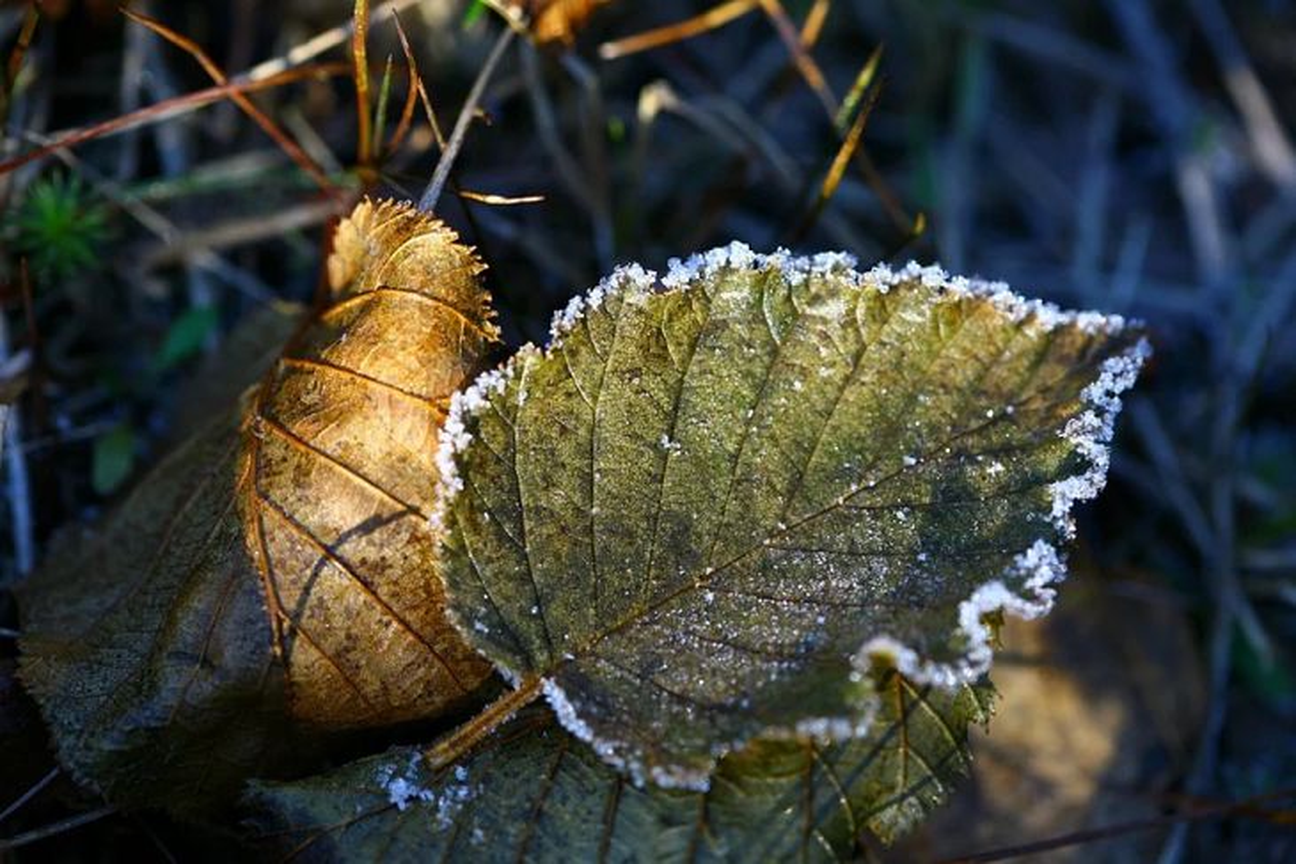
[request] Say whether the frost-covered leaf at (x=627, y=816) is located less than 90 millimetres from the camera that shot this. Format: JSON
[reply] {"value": false}
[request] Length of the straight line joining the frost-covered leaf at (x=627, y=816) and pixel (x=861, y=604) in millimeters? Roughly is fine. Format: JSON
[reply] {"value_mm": 26}
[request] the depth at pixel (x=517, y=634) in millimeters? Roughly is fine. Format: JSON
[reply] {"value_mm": 140}
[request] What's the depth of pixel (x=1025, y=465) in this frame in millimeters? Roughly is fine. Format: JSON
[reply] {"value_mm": 139}
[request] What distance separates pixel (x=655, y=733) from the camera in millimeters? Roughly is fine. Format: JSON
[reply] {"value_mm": 134}
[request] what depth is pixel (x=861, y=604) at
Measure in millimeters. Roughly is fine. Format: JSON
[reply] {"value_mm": 136}
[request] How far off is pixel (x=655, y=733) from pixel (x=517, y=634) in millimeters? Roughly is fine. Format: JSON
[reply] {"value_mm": 15}
